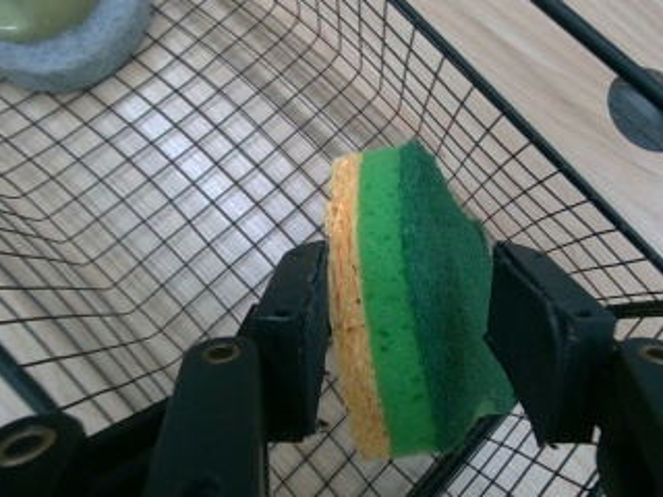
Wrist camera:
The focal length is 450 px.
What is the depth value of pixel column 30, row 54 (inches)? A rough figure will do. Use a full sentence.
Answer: Pixel column 30, row 54 appears at a camera distance of 8 inches.
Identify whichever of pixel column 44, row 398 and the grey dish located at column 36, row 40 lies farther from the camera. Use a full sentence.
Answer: Out of pixel column 44, row 398 and the grey dish located at column 36, row 40, the one further from the camera is the grey dish located at column 36, row 40.
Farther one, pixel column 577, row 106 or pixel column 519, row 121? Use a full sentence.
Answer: Checking pixel column 577, row 106 against pixel column 519, row 121, the farther from the camera turns out to be pixel column 577, row 106.
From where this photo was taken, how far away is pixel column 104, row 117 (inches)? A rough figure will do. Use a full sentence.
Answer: Relative to the camera, pixel column 104, row 117 sits at a depth of 8 inches.
